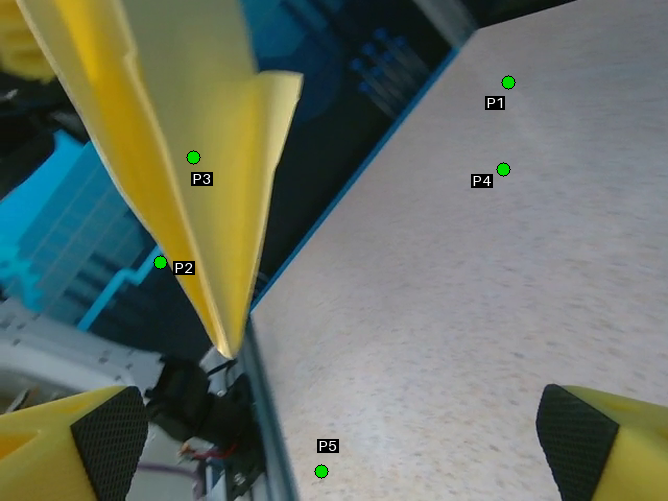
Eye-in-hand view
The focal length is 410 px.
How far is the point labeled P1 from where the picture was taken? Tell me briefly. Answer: Estimated at 58.0 cm.
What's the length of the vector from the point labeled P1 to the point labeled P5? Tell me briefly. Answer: Around 56.1 cm, point to point.
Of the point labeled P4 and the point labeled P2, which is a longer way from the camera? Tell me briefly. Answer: The more distant is the point labeled P2.
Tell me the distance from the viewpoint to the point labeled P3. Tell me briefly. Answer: It's about 11.9 cm away.
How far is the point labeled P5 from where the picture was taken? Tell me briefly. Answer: It's about 42.1 cm away.
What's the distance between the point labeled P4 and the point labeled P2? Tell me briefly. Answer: ~63.0 cm
